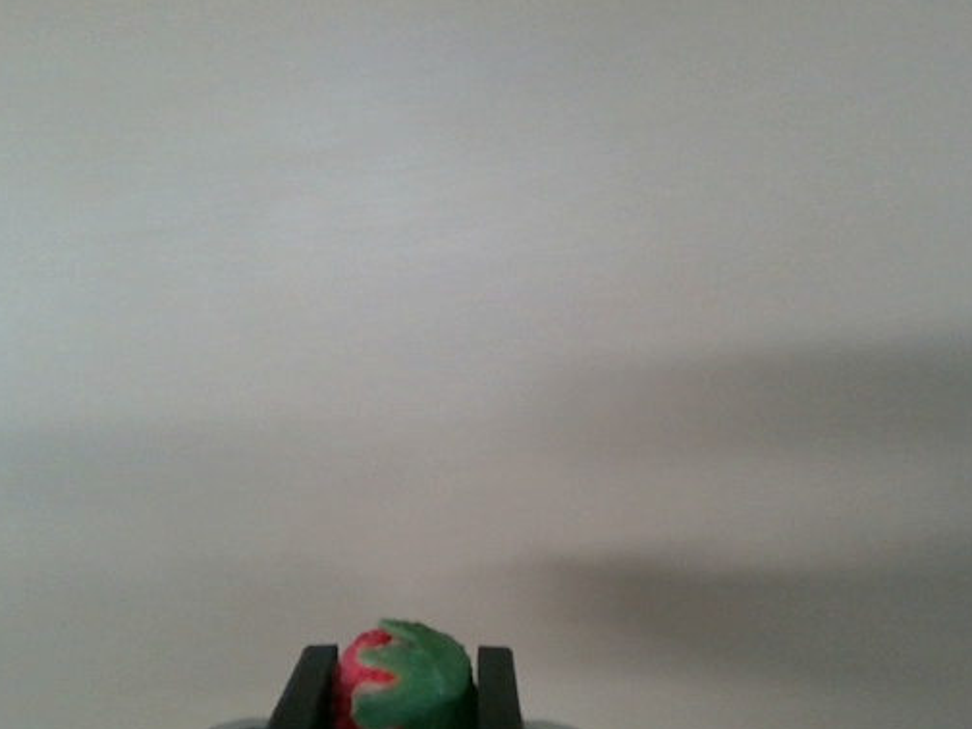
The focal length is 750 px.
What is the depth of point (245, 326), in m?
0.249
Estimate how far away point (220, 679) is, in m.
0.280
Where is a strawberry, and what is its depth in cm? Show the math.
Pixel: (405, 695)
Endpoints: (334, 706), (473, 706)
Apparent span = 473 - 334 = 139 px
Real span ≈ 2.6 cm
Depth = focal length · real span / apparent span = 750 · 2.6 / 139 = 14.0 cm
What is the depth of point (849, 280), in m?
0.202
